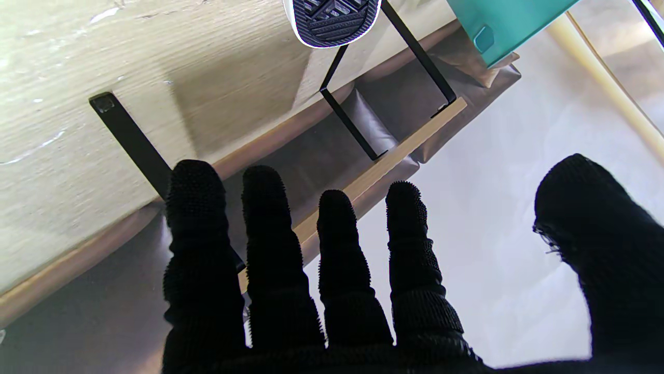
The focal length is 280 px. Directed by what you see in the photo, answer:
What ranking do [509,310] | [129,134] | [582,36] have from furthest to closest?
[582,36] → [509,310] → [129,134]

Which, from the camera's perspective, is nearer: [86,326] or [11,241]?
[11,241]

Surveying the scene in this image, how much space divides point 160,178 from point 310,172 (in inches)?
12.53

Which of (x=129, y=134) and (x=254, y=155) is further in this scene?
(x=254, y=155)

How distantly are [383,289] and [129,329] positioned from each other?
0.373 m

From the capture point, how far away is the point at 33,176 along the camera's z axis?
210 mm

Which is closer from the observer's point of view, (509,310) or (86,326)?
(86,326)

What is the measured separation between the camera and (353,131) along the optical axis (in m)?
0.482

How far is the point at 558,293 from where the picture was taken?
1.825 feet

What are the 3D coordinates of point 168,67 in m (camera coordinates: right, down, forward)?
(-0.126, -0.087, 0.209)

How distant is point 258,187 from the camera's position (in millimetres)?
108

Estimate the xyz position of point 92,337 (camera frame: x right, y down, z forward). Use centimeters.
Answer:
(-32.3, 20.0, 36.5)

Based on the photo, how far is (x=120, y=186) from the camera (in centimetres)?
31.0

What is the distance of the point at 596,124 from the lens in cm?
75.6

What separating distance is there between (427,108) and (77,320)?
681mm

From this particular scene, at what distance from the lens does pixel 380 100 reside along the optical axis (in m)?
0.586

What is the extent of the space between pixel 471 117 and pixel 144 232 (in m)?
0.669

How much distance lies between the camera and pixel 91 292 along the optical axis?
378mm

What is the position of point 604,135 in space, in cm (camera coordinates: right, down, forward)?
(71.2, -13.2, 75.2)

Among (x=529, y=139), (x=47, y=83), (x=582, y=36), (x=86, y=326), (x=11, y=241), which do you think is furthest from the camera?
(x=582, y=36)

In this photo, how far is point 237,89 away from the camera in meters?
0.300

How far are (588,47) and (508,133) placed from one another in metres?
0.554

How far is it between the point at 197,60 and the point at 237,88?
76 millimetres
